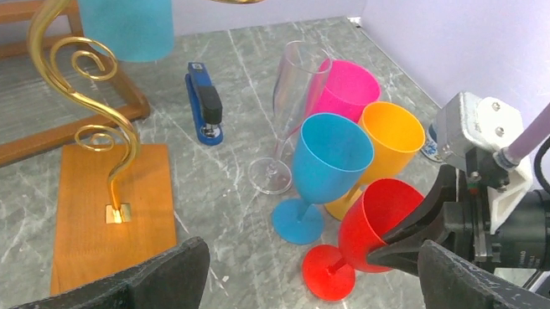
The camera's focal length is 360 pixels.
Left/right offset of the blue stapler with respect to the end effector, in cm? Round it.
16 to the left
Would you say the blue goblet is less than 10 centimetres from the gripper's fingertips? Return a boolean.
false
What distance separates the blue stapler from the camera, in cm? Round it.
50
